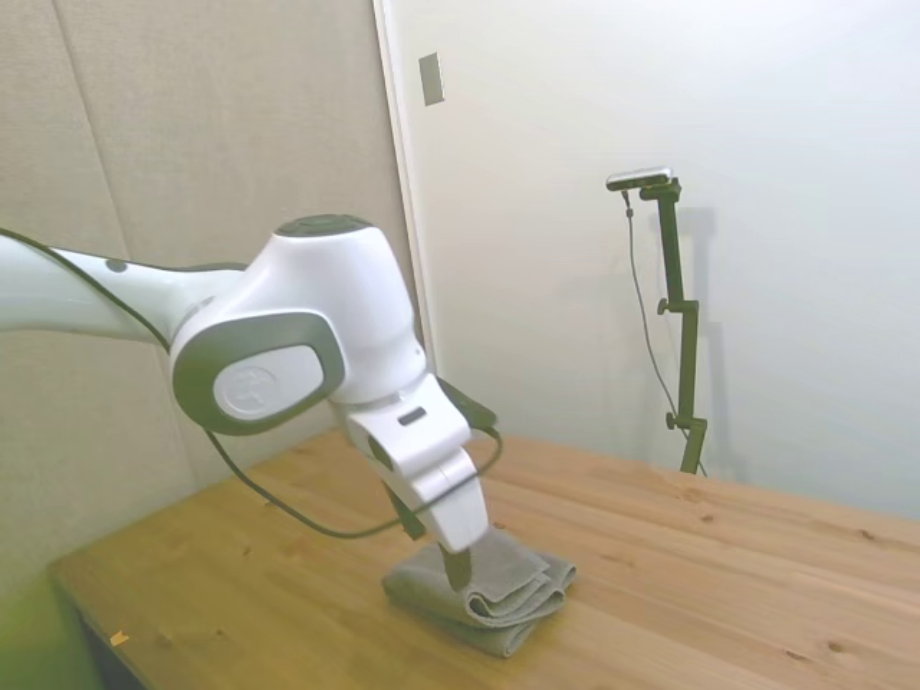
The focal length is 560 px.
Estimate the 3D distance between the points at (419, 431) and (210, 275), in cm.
21.3
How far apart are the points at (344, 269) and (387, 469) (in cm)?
20.6
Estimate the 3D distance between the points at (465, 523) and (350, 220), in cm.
24.6
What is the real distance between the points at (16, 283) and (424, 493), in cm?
31.3
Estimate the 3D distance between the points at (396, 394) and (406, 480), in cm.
8.4
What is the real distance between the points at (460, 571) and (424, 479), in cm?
16.3
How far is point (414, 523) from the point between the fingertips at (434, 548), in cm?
4.0
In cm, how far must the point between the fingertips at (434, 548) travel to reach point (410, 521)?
4.2
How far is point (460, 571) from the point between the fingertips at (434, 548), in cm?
4.9
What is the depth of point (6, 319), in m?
0.381
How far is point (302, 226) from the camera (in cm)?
39.2
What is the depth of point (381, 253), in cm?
40.7
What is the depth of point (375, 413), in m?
0.435
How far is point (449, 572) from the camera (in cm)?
52.1
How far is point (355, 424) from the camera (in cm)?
44.2
